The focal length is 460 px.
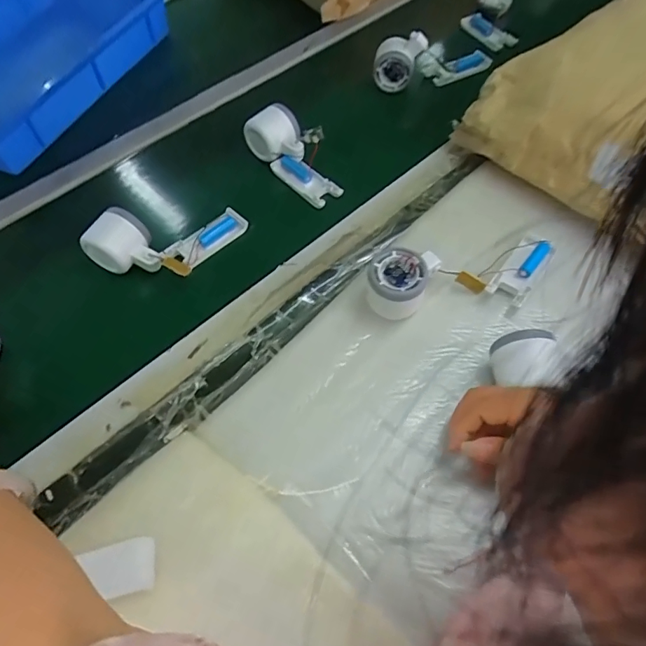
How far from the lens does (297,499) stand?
1.278ft

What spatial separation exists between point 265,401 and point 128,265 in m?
0.230

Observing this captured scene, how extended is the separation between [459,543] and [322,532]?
10.8 centimetres

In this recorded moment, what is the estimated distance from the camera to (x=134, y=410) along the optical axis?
445 mm

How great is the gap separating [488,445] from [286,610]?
0.196 m

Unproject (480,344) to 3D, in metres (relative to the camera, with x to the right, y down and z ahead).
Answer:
(0.158, 0.021, 0.462)

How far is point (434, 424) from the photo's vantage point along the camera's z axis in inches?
16.58

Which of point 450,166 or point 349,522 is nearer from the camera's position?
point 349,522

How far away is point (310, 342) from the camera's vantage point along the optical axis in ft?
1.550

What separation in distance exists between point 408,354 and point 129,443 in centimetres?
28.0

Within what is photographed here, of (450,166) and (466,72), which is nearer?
(450,166)

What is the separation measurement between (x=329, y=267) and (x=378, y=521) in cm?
27.0

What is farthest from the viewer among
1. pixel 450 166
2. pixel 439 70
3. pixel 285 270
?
pixel 439 70

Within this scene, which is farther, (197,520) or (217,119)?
(217,119)

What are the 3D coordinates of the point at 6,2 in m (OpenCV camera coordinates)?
(-0.544, -0.552, 0.791)

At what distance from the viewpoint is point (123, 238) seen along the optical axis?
19.96 inches

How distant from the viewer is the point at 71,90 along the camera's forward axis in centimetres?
68.0

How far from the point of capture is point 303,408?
0.434 metres

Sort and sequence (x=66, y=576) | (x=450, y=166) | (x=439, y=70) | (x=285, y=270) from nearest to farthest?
(x=66, y=576)
(x=285, y=270)
(x=450, y=166)
(x=439, y=70)

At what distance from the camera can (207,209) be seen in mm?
694

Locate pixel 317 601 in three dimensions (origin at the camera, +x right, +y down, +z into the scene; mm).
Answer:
(-4, 210, 346)

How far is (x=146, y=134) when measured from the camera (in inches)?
27.51

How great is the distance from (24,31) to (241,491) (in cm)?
92.5
